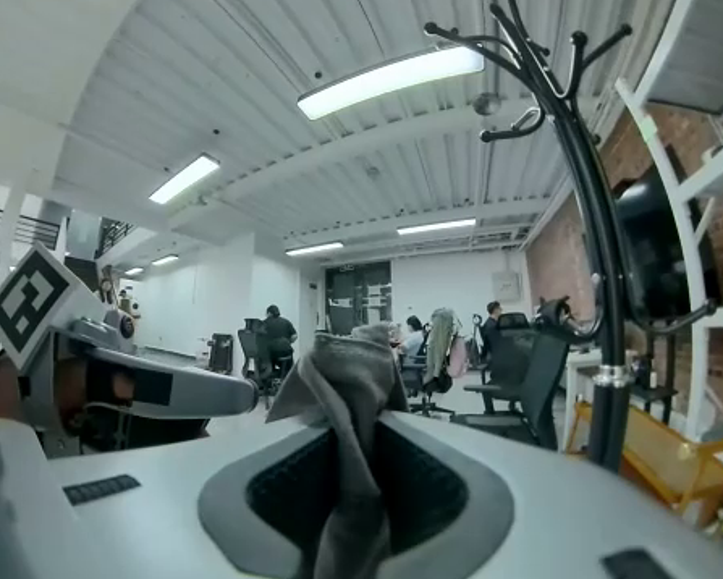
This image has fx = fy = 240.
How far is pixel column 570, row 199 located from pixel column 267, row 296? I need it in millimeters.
Straight line: 4736mm.

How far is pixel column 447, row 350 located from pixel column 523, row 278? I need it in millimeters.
Straight line: 2778mm.

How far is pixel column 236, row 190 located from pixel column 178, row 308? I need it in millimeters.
Straight line: 3359mm.

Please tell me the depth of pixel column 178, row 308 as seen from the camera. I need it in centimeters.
Roughly 448cm.

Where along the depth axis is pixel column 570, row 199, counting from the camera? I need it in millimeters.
2275mm from the camera.

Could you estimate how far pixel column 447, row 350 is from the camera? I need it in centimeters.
Estimated at 223cm.

